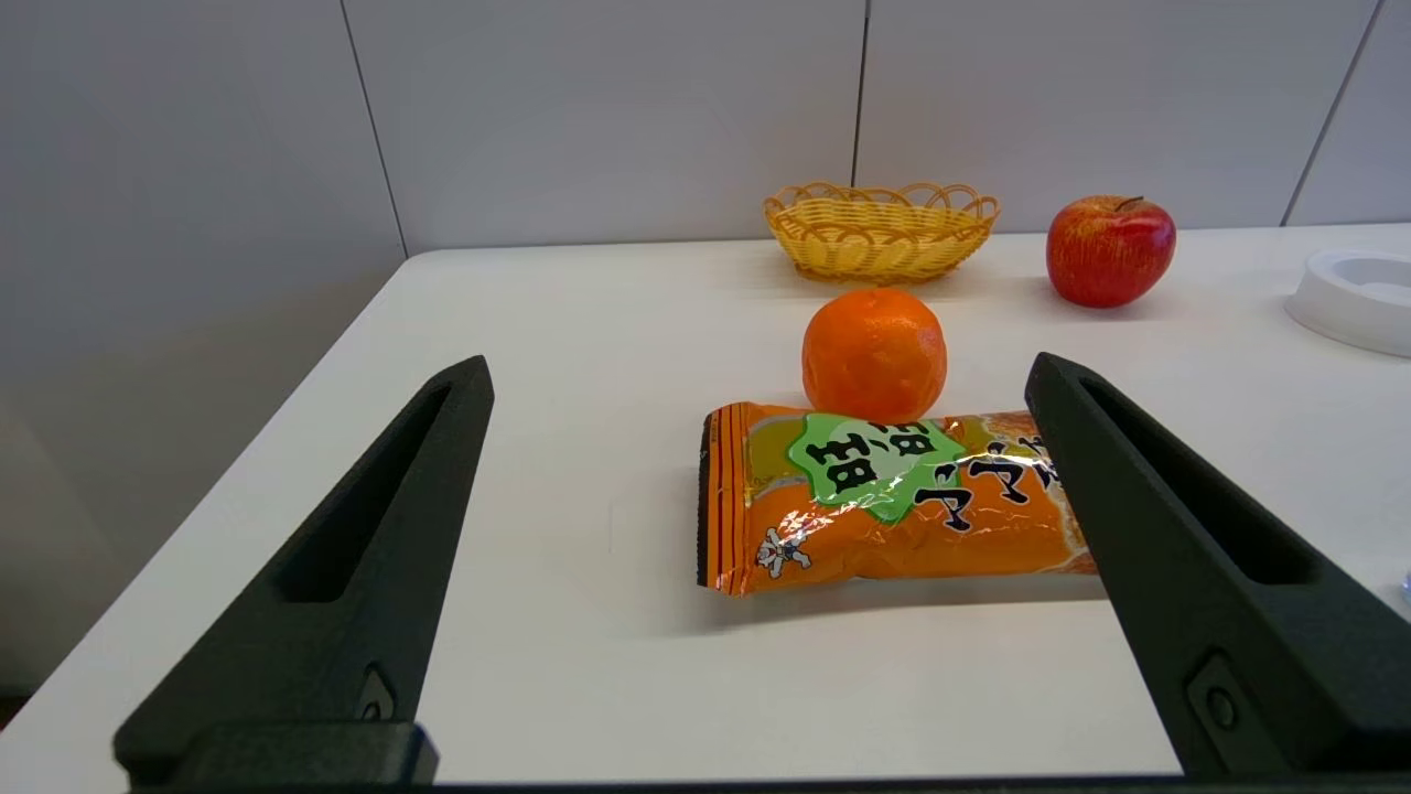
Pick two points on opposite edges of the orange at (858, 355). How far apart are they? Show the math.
Actual span ≈ 7.3 cm
Endpoints: (801, 355), (947, 355)
Span in pixels = 947 - 801 = 146 px
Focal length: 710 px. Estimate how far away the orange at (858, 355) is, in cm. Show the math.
Depth = focal length * actual span / span in pixels = 710 * 7.3 / 146 = 35.5 cm
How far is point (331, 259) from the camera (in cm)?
64.4
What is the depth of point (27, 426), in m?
0.726
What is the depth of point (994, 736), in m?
0.244
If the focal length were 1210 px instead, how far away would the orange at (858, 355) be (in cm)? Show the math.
Depth = focal length * actual span / span in pixels = 1210 * 7.3 / 146 = 60.5 cm
